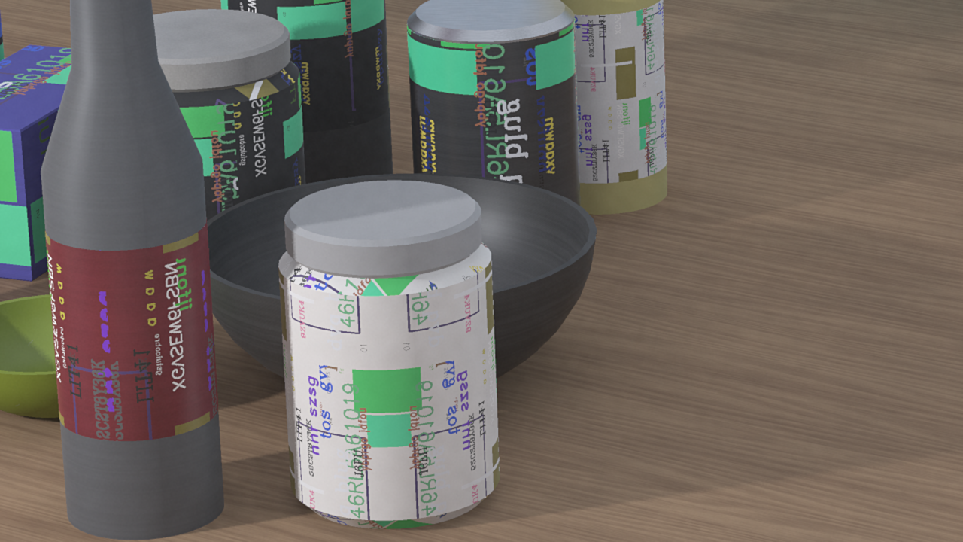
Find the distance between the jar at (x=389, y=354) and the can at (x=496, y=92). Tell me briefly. Somewhere around 29 cm.
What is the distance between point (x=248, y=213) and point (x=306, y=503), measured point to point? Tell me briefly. Estimated: 21 cm.
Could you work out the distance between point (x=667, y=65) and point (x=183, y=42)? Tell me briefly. Approximately 40 cm.
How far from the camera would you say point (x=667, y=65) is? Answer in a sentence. It's about 209 cm away.
